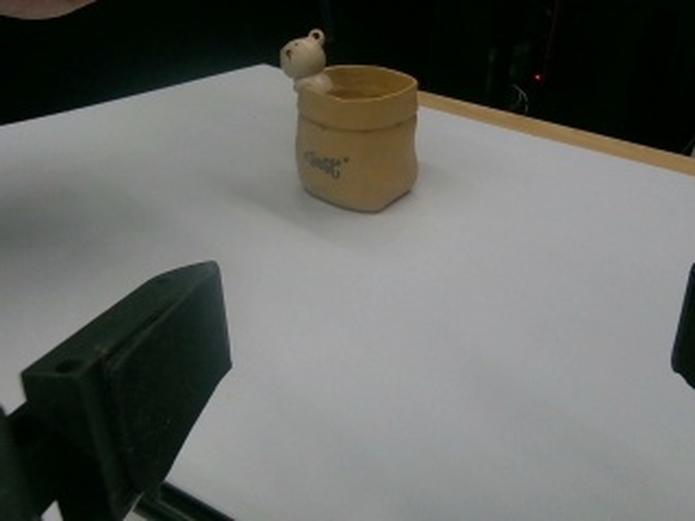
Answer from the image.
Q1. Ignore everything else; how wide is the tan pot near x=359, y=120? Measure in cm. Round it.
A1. About 8 centimetres.

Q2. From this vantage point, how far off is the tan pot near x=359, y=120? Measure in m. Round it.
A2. About 0.28 metres.

